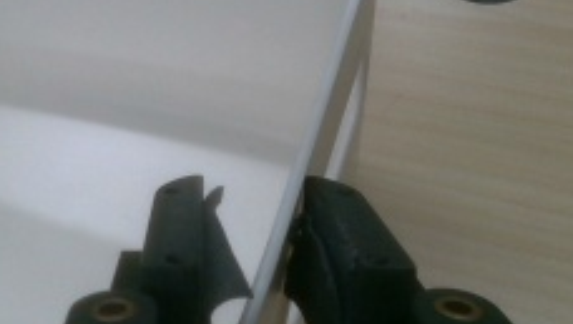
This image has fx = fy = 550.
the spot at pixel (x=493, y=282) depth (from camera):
23.5 cm
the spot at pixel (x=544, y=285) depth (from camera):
23.4 cm
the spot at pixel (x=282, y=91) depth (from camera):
25.3 cm
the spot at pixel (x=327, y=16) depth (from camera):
22.3 cm
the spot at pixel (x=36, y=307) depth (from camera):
23.2 cm
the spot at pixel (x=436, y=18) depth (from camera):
31.7 cm
